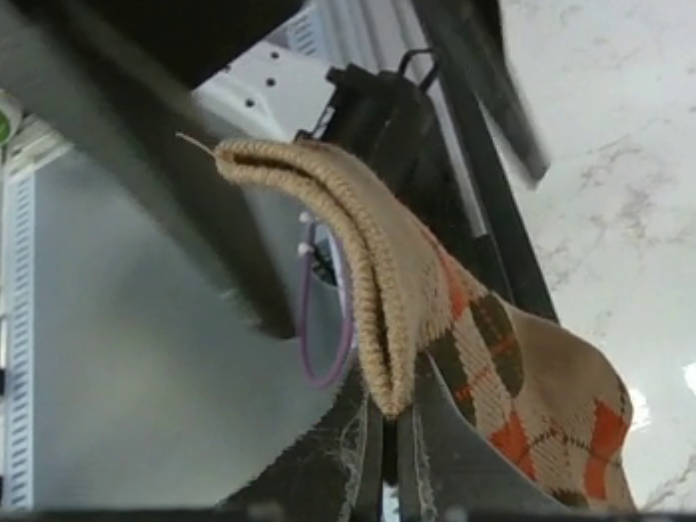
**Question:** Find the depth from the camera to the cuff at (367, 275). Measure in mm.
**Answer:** 122

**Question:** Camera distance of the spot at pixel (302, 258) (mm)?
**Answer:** 648

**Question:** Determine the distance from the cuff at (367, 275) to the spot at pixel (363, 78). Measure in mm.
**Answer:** 383

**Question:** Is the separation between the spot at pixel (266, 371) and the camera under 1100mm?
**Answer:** yes

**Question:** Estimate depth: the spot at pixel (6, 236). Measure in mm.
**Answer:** 878

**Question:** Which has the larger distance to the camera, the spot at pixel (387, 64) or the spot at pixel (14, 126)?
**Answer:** spot at pixel (14, 126)

